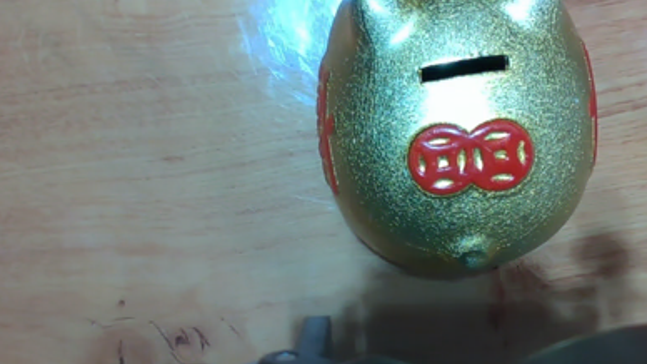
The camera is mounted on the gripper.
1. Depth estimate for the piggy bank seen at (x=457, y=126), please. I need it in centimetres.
approx. 30.0 cm
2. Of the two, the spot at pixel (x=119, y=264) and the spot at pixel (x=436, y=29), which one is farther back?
the spot at pixel (x=119, y=264)
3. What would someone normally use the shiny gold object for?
Saving coins
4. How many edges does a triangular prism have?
Nine edges
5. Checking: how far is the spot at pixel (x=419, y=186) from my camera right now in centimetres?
approx. 30.9 cm
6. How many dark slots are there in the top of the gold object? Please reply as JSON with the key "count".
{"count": 1}
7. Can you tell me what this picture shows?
A shiny gold piggy bank with red decorations sits on a light wooden surface, seen from above.
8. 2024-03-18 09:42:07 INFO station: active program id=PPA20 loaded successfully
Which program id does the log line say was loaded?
PPA20
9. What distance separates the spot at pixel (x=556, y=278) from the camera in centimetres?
approx. 42.8 cm
